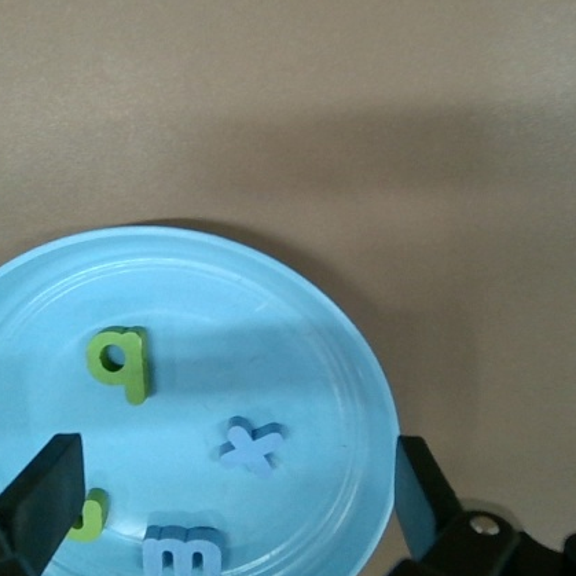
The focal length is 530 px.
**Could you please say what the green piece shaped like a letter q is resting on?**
The green q-shaped piece is resting on the plate.

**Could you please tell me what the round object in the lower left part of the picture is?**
It is a light blue plate.

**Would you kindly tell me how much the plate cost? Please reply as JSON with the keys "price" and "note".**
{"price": null, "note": "The photo does not show what the plate cost, so I can't tell."}

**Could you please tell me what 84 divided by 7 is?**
84 divided by 7 is 12.

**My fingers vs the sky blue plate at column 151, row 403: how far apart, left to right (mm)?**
left 43 mm

